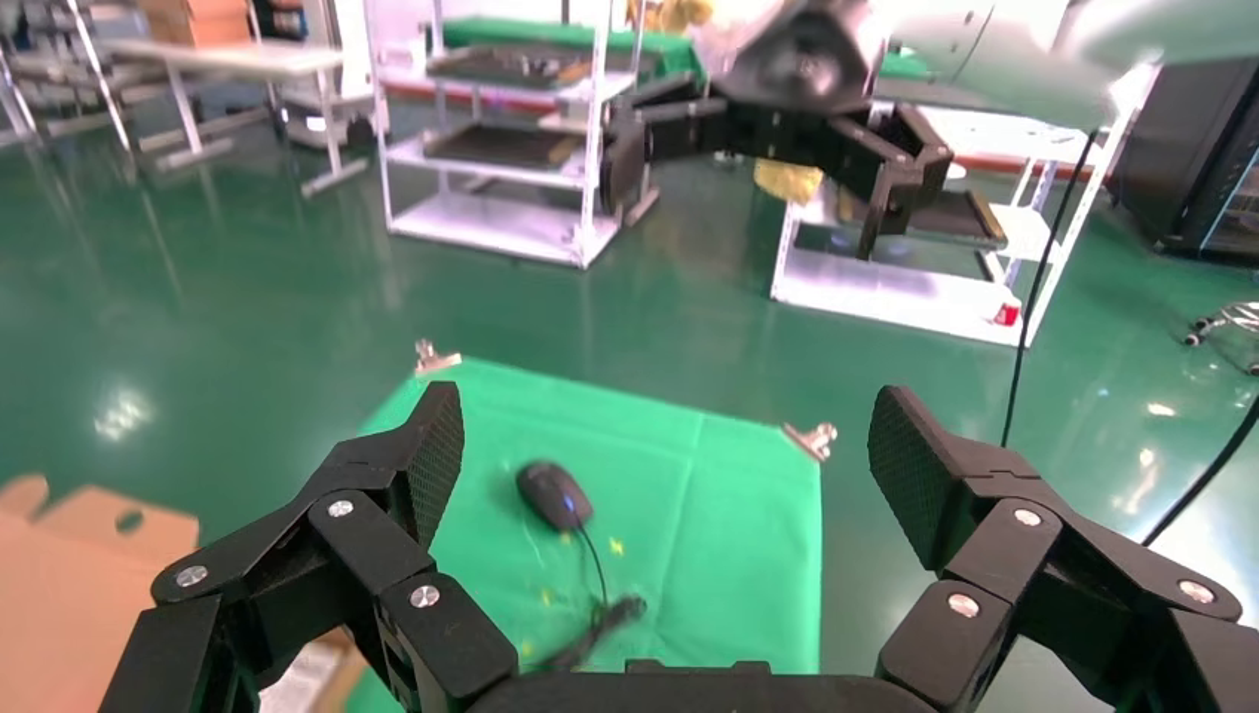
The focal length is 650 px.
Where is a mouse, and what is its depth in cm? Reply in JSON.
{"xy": [553, 493], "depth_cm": 71.6}
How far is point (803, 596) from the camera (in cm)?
67.0
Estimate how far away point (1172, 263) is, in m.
3.271
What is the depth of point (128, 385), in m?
2.044
